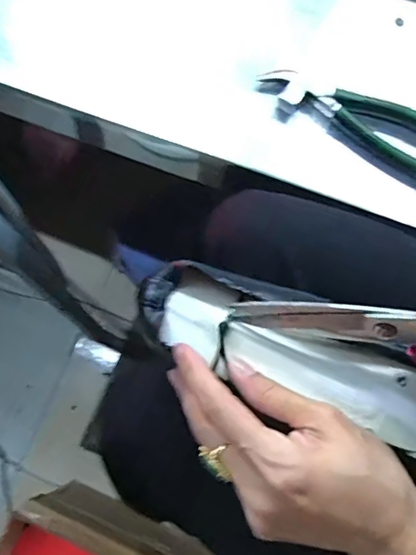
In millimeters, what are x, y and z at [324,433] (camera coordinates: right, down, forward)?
(58, 78, 254)

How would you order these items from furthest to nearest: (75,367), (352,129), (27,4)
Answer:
(75,367)
(27,4)
(352,129)

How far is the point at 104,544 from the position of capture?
77.0 centimetres

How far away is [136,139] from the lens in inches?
18.97

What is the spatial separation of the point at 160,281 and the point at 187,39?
1.200 feet

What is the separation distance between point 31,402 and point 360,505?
1091 millimetres

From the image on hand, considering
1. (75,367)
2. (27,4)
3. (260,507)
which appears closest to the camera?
(260,507)

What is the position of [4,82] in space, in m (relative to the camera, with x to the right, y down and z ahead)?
(-0.203, -0.195, 0.482)

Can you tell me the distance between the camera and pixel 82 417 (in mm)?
1137

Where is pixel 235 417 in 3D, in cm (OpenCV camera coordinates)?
(1.3, 6.8, 24.4)

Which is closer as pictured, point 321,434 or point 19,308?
point 321,434

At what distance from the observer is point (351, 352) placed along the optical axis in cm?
29.4

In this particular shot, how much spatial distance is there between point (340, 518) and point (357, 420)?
0.195 feet

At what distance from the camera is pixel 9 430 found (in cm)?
116.2

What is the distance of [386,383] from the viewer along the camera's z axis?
0.288 metres

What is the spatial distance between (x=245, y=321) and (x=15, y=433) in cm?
104.3

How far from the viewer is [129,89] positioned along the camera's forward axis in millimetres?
524

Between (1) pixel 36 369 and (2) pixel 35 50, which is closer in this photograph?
(2) pixel 35 50

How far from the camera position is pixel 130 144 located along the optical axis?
499 mm

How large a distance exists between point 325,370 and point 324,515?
0.080 meters

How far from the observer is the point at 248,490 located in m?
0.244

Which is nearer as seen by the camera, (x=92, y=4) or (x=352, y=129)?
(x=352, y=129)

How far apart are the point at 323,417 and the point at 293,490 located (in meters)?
0.042
